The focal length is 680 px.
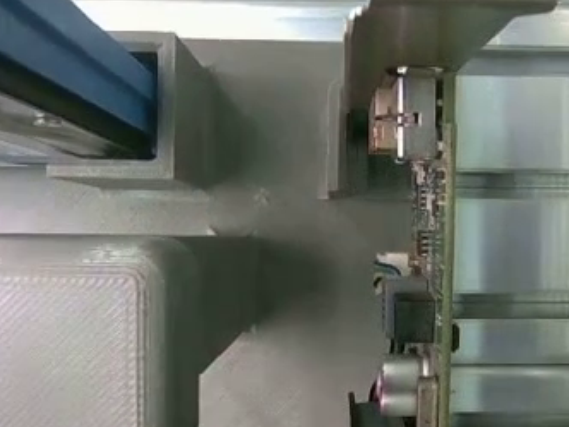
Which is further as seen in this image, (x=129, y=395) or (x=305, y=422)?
(x=305, y=422)

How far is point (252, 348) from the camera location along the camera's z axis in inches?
8.51

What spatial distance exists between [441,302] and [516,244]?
0.361ft

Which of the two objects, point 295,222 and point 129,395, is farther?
point 295,222

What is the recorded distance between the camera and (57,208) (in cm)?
22.1

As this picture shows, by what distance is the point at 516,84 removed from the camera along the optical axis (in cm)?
21.7

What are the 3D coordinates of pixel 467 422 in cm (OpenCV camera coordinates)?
(6.1, 7.0, 21.6)

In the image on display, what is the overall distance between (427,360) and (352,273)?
8.8 cm

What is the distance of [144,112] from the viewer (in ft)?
0.580

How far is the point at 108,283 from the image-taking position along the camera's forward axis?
0.253ft

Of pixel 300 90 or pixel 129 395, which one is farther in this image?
pixel 300 90

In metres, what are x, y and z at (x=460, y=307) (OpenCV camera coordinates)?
(0.058, 0.031, 0.217)

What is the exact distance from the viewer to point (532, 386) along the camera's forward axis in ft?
0.702

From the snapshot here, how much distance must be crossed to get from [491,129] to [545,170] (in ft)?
0.074

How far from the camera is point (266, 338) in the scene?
0.709ft

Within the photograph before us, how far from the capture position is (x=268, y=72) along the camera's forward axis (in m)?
0.219

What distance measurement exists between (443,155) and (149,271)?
6.0 centimetres

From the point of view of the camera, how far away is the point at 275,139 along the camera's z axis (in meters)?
0.217

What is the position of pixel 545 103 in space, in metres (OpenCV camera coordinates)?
(0.085, -0.036, 0.216)

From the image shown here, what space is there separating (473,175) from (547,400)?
79 millimetres

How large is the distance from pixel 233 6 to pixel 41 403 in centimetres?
17.3
